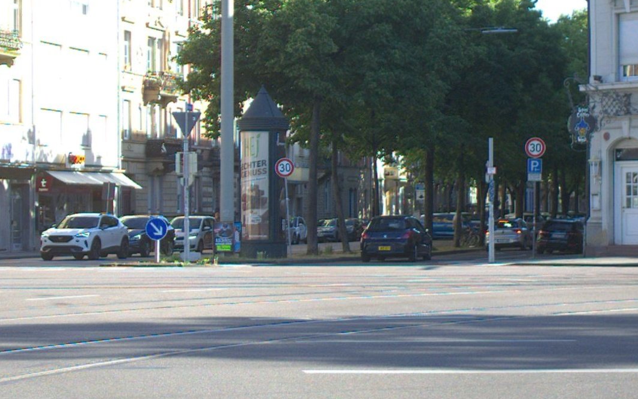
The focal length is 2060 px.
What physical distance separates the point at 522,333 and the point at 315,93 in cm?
4956

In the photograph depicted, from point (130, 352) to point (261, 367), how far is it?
1673 millimetres

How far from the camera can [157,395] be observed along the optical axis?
1488cm

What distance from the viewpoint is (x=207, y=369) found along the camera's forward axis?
1707cm

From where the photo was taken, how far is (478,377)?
16794mm

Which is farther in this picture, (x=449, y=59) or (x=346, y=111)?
(x=346, y=111)

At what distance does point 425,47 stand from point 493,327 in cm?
4733

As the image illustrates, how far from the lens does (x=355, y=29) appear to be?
228 ft

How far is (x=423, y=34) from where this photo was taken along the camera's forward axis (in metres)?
70.3

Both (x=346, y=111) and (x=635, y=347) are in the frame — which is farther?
(x=346, y=111)

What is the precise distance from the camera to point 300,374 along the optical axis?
16865 millimetres

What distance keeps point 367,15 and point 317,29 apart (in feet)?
10.8

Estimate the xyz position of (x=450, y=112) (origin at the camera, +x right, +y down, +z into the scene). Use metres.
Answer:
(4.77, -3.15, 75.36)

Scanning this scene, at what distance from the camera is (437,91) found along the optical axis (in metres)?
69.7

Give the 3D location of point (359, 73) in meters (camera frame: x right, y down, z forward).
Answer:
(1.37, -4.18, 68.94)

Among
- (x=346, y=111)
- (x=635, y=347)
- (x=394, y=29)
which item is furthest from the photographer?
(x=346, y=111)

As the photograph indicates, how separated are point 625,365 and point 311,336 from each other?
13.3ft

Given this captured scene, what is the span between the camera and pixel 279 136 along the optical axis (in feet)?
214

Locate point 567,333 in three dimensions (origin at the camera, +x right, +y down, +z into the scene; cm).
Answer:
(262, 140, 2183)

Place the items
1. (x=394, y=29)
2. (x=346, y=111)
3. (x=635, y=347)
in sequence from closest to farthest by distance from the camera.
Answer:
(x=635, y=347)
(x=394, y=29)
(x=346, y=111)

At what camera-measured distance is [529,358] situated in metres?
18.7

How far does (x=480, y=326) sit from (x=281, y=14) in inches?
1789
